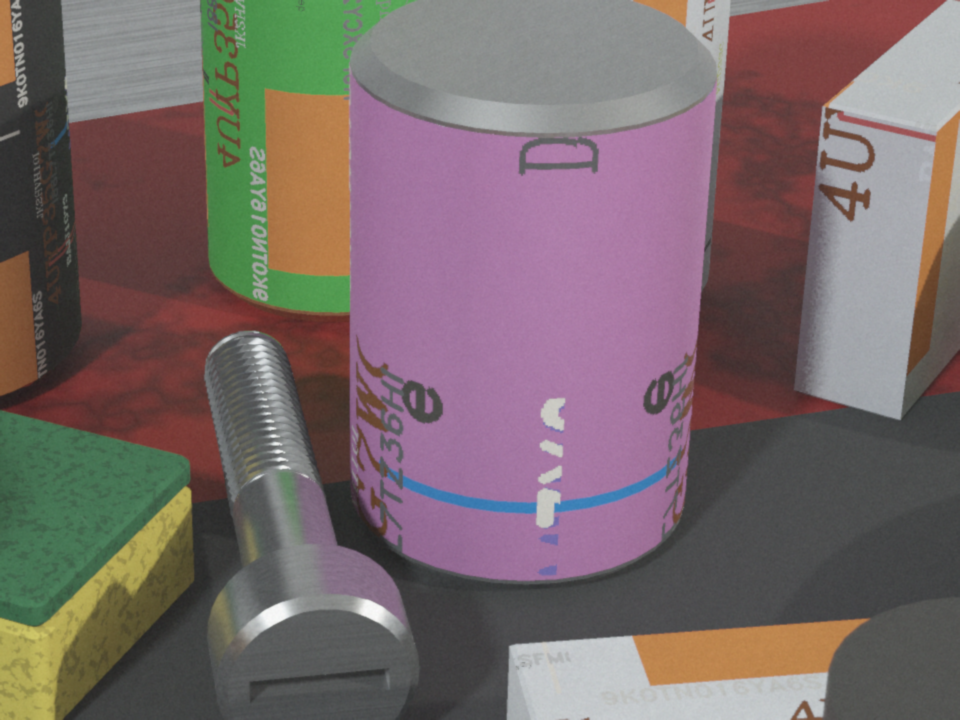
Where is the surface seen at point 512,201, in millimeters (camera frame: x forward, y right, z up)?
(452, 6, 30)

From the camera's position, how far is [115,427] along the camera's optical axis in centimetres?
55.5

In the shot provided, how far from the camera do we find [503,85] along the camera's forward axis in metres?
0.46

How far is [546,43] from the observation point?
0.47 m

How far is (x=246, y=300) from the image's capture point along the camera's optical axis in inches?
23.88

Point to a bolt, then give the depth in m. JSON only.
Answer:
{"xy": [296, 586], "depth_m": 0.432}

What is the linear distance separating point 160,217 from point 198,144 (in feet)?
0.17

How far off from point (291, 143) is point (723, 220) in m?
0.14

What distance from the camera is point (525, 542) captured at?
489 millimetres

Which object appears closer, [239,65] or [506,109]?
[506,109]

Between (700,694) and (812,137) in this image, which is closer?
(700,694)

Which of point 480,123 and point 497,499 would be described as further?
point 497,499

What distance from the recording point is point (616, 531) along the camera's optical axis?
0.49 metres

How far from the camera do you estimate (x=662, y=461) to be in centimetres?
49.6

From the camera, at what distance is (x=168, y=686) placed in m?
0.47

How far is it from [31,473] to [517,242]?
109 mm

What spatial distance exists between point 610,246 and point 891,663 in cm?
26.0

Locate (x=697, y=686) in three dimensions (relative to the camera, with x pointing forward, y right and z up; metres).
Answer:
(0.399, 0.037, -0.055)
